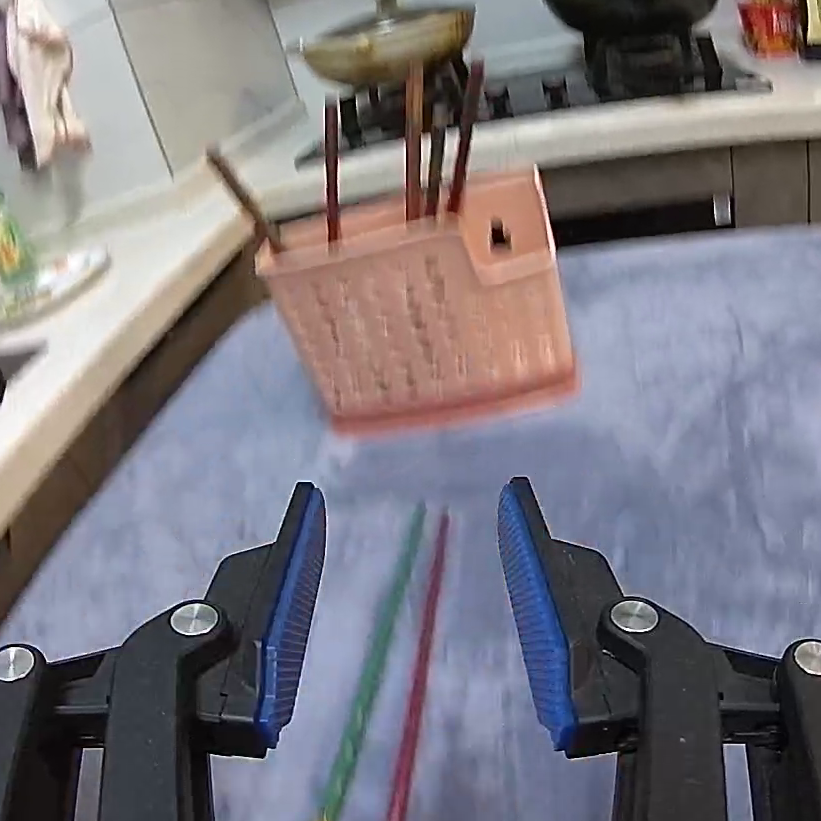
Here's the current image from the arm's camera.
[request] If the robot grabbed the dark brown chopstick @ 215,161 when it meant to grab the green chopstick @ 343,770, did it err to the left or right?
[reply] left
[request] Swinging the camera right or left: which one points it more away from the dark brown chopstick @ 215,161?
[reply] right
